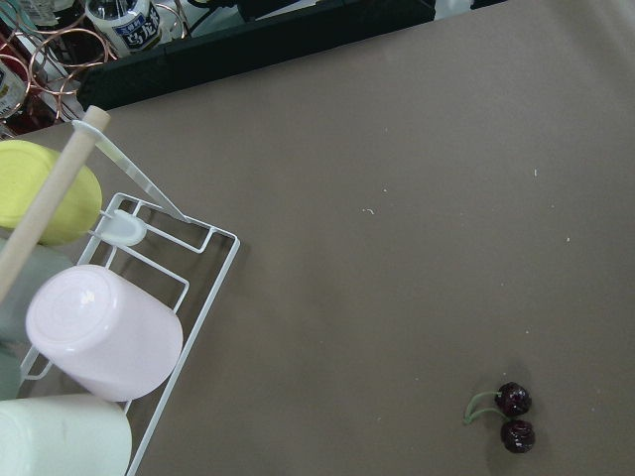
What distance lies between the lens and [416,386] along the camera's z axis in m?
0.39

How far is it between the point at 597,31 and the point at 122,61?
49.6 centimetres

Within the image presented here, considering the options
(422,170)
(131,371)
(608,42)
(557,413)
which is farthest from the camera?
(608,42)

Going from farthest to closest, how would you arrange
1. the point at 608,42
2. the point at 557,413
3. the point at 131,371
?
the point at 608,42 > the point at 557,413 > the point at 131,371

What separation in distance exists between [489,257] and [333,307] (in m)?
0.15

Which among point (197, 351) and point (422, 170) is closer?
point (197, 351)

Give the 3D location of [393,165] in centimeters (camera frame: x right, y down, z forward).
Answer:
(7.4, -7.5, 45.5)

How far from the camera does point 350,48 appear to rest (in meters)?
0.50

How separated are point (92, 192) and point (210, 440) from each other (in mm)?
223

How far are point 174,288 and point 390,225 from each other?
0.686ft

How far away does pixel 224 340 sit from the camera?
40.9 centimetres

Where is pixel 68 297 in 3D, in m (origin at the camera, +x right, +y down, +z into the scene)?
(-0.142, 0.032, 0.263)

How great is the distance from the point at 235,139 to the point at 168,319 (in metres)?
0.22

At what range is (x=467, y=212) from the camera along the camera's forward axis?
0.44m

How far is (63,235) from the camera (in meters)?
0.34

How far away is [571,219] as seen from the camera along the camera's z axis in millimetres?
430

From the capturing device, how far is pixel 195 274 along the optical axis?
42.8 cm

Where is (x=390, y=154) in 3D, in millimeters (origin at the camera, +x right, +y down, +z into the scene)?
(72, -86, 459)

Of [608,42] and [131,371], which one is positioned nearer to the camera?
[131,371]

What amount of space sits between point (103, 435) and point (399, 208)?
0.992ft

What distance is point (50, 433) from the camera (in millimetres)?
251

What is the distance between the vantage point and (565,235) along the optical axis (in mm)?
426

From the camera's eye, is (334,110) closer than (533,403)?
No
